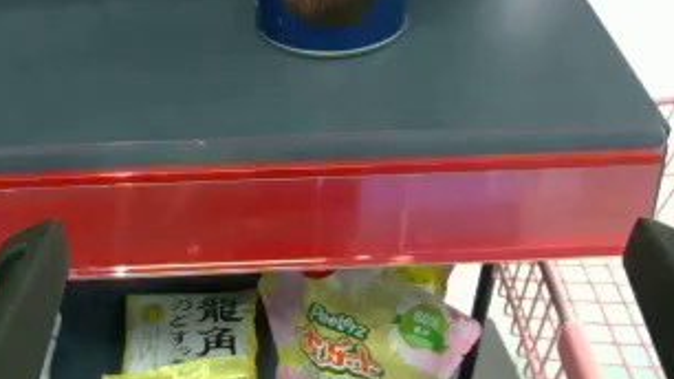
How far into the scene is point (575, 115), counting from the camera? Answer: I'd say 262 millimeters.
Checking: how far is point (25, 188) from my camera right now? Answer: The depth is 236 millimeters.
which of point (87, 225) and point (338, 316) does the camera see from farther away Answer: I'd go with point (338, 316).
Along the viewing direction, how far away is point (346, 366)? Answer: Looks like 503 millimeters.
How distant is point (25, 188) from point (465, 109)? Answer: It's about 154 millimeters.
